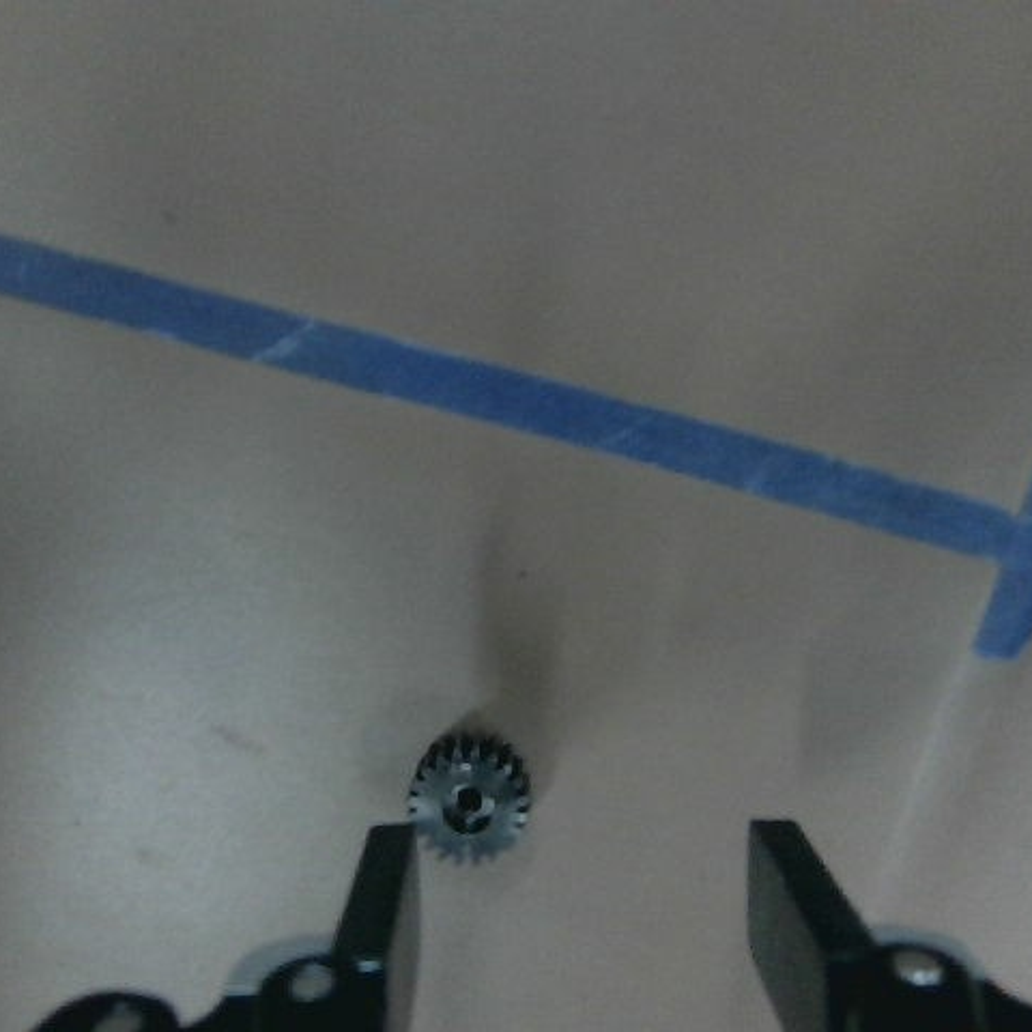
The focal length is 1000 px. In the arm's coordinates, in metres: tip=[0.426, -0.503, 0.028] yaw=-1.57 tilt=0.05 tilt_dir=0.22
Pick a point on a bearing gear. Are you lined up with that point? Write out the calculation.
Bearing gear: at (474, 800)
Spot straight below the gripper: (571, 803)
Error right in the image ≈ -0.019 m
Error up in the image ≈ 0.002 m
Image right, in the arm's axes = (cos(yaw), sin(yaw)) = (cos(-1.57), sin(-1.57)) = (0.001, -1.000)
Image up, in the arm's axes = (-sin(yaw), cos(yaw)) = (1.000, 0.001)
Move = error right · image right + error up · image up = -0.019 · (0.001, -1.000) + 0.002 · (1.000, 0.001) = (0.002, 0.019) m
New position = tip + move = (0.426, -0.503) + (0.002, 0.019) = (0.428, -0.484) m
Length of the move = √(0.002² + 0.019²) = 0.019 m
Lined up (within 0.02 m)? 0.019 < 0.02, so yes
